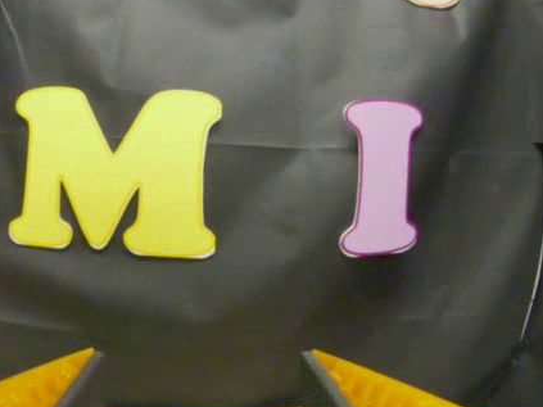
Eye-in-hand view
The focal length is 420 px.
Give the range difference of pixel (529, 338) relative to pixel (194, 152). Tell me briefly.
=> Something like 11.0 centimetres.
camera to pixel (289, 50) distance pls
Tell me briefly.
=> It's 71.7 centimetres away.
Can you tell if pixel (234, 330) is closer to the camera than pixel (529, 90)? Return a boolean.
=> true
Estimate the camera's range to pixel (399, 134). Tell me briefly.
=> About 73.3 centimetres from the camera.
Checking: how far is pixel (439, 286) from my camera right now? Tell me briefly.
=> I'd estimate 75.8 centimetres.
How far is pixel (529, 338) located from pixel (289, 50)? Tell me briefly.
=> Somewhere around 88.6 centimetres.
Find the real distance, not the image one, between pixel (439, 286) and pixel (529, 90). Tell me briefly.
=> About 56.6 centimetres apart.
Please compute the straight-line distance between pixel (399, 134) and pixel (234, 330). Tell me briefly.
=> About 49.3 centimetres, straight-line.
